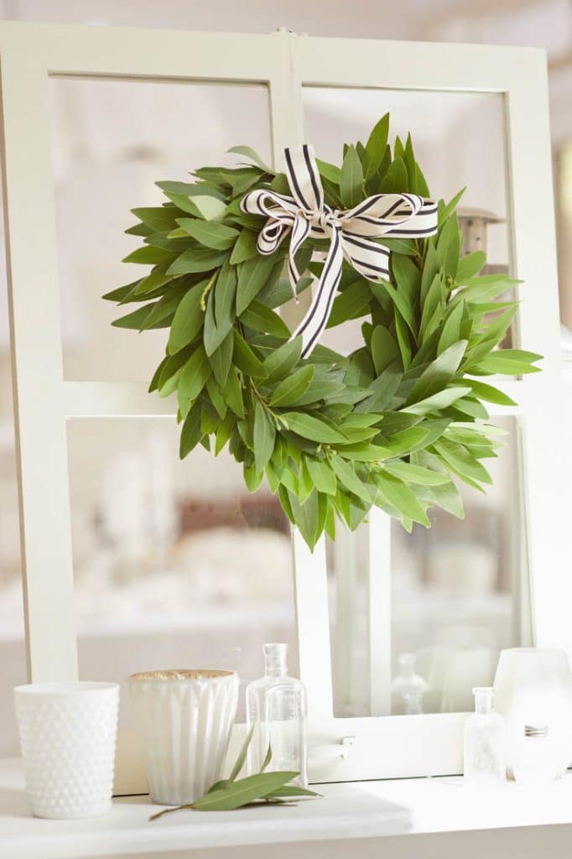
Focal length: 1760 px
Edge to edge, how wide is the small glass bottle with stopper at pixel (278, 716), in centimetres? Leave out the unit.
4.7
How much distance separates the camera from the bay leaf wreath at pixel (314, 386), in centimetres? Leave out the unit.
137.7
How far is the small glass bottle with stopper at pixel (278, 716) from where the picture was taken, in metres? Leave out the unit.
1.407
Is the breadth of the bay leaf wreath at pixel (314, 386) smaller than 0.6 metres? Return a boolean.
true
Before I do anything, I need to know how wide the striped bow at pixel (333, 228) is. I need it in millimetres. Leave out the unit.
152
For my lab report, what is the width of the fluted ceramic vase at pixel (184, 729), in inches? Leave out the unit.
2.8
